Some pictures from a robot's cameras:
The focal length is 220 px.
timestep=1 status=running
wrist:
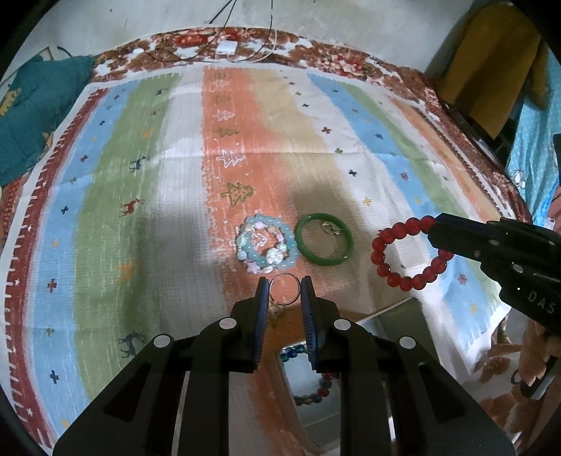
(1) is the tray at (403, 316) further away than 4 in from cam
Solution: yes
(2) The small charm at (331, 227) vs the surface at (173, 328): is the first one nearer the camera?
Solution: no
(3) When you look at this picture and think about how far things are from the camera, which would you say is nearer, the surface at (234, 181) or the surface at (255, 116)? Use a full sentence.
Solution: The surface at (234, 181) and the surface at (255, 116) differ in depth, and the closer of them is the surface at (234, 181).
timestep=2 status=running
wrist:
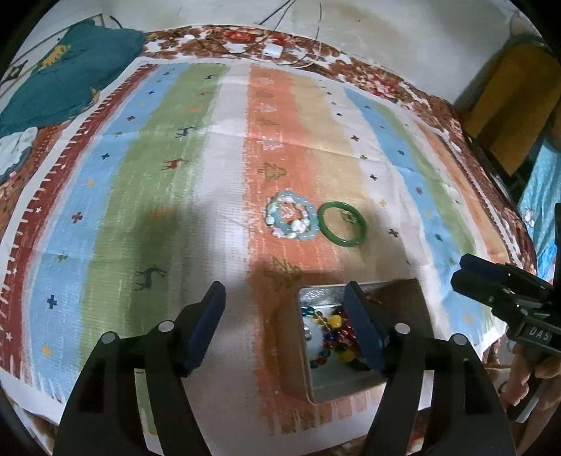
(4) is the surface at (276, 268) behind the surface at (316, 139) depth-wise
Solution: no
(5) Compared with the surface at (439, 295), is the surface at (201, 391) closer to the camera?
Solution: yes
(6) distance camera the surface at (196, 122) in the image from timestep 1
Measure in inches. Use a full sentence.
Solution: The estimated depth of the surface at (196, 122) in the image from timestep 1 from the camera is 12.9 in.
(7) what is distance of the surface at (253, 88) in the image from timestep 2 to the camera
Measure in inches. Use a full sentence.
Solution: The photo places the surface at (253, 88) in the image from timestep 2 at a depth of 17.2 in.
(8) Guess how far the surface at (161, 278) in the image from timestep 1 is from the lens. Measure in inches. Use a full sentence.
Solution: The distance between the lens and the surface at (161, 278) in the image from timestep 1 is 7.6 in.
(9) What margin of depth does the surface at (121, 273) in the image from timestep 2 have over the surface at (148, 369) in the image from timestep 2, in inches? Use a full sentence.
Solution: From the camera, the surface at (121, 273) in the image from timestep 2 is more distant than the surface at (148, 369) in the image from timestep 2 by 4.9 in.
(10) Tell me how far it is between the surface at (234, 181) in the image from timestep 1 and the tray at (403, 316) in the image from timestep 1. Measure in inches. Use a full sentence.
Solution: The vector from the surface at (234, 181) in the image from timestep 1 to the tray at (403, 316) in the image from timestep 1 has a length of 10.2 in.
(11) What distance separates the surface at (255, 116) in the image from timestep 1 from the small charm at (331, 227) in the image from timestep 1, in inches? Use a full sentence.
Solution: Going straight from the surface at (255, 116) in the image from timestep 1 to the small charm at (331, 227) in the image from timestep 1 covers 10.4 in.
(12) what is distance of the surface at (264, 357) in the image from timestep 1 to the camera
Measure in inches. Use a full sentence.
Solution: The camera is separated from the surface at (264, 357) in the image from timestep 1 by 7.2 in.
